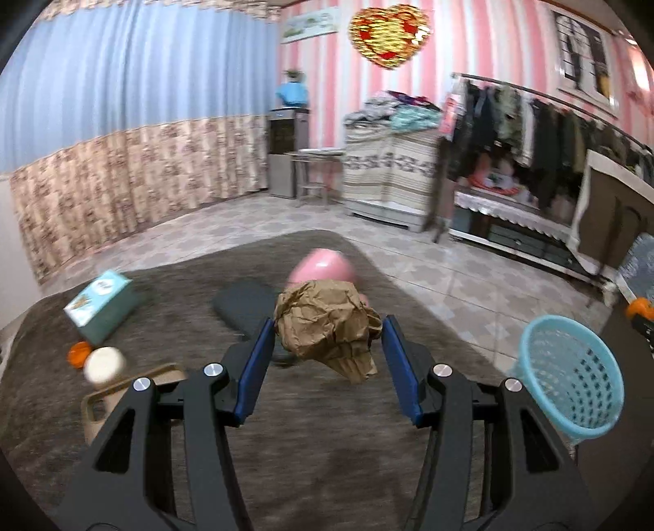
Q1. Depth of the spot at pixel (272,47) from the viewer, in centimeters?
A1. 217.0 centimeters

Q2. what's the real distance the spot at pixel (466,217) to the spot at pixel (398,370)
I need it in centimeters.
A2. 198.0 centimeters

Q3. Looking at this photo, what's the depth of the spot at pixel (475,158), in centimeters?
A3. 159.5 centimeters

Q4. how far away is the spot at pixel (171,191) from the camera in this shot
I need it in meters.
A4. 2.023 meters

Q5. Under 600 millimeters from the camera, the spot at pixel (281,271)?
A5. Yes

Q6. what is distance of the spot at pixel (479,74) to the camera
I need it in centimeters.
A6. 141.9 centimeters

